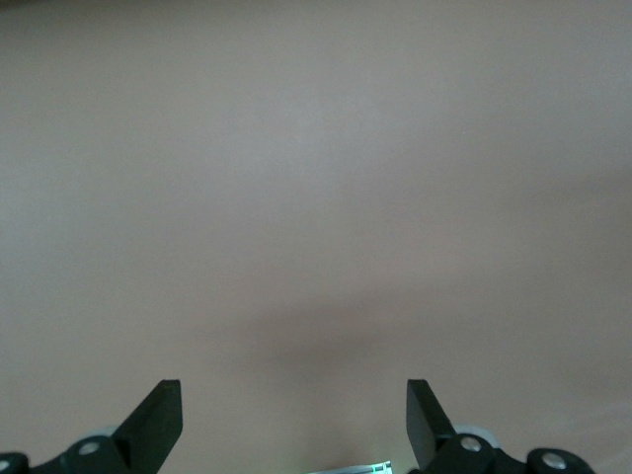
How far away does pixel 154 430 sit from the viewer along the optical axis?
0.414 feet

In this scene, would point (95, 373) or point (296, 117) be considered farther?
point (95, 373)

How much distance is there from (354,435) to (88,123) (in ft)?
2.32

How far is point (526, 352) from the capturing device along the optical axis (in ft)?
2.18

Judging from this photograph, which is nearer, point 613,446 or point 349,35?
point 349,35

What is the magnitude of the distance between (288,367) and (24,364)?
1.563 ft

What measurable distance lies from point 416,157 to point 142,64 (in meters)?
0.47

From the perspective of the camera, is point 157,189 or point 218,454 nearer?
point 157,189

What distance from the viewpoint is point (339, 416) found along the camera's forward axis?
68.5 centimetres

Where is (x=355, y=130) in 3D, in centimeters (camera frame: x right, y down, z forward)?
(5.9, -18.0, 62.4)

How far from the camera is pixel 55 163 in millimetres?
637

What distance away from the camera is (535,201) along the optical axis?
633 millimetres

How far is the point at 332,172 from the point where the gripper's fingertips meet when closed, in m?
0.50

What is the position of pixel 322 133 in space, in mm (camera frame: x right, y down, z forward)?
(5, -176, 625)

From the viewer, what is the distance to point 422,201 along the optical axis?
63.6 cm

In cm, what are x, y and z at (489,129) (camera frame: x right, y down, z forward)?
(27.7, -18.2, 62.0)

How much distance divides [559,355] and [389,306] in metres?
0.31

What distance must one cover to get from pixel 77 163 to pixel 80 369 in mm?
365

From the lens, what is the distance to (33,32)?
611mm

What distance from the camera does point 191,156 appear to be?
633 millimetres

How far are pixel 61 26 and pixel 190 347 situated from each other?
56.7cm

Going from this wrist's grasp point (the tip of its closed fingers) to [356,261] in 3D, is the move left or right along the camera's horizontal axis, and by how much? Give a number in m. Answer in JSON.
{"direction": "right", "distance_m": 0.075}

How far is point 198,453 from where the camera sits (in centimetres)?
69.8

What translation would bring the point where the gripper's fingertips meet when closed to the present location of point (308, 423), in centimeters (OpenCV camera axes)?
(-0.9, 26.6, 52.3)

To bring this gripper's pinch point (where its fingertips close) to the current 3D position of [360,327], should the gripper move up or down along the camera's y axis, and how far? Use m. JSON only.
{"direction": "down", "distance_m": 0.087}
